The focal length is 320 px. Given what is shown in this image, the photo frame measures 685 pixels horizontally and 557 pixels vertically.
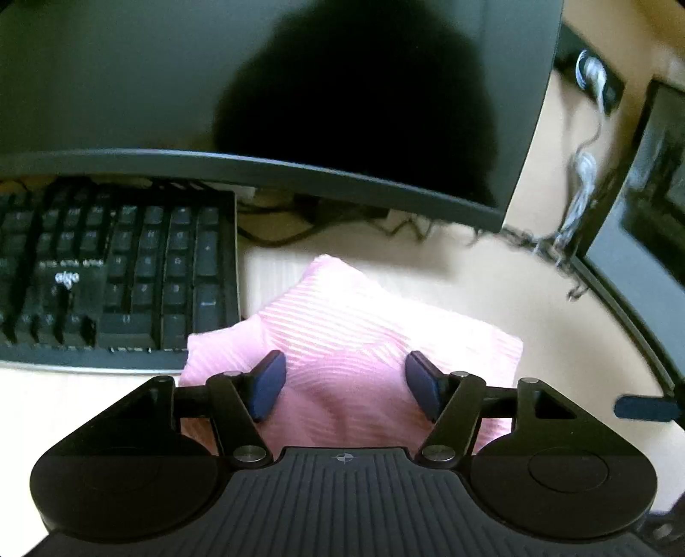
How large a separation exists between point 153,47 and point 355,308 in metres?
0.173

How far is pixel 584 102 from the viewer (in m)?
0.352

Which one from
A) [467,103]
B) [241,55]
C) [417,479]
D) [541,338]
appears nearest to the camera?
[417,479]

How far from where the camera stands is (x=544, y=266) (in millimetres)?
436

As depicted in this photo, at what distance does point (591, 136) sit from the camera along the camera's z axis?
39.0 cm

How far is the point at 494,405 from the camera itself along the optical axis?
8.8 centimetres

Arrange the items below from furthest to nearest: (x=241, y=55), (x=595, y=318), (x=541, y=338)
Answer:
(x=595, y=318) → (x=541, y=338) → (x=241, y=55)

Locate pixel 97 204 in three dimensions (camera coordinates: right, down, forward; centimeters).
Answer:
(-16.2, -5.3, 16.0)

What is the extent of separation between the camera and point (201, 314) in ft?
0.519

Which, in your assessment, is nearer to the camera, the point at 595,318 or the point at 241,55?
the point at 241,55

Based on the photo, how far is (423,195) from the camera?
0.192 meters

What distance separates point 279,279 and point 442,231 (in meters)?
0.253

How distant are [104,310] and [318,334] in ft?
0.384

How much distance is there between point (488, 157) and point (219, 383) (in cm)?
20.2

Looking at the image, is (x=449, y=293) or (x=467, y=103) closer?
(x=467, y=103)

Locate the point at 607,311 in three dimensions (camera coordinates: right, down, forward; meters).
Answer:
(0.431, 0.042, 0.394)

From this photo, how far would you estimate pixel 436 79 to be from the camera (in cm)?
15.3

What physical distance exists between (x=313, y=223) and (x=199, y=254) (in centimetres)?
16.3

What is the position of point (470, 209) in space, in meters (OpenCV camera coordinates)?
(0.086, -0.052, 0.204)

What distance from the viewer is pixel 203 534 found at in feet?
0.123

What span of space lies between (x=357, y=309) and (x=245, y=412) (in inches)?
3.11

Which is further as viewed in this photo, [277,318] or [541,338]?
[541,338]

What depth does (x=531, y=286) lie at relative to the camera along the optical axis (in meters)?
0.367
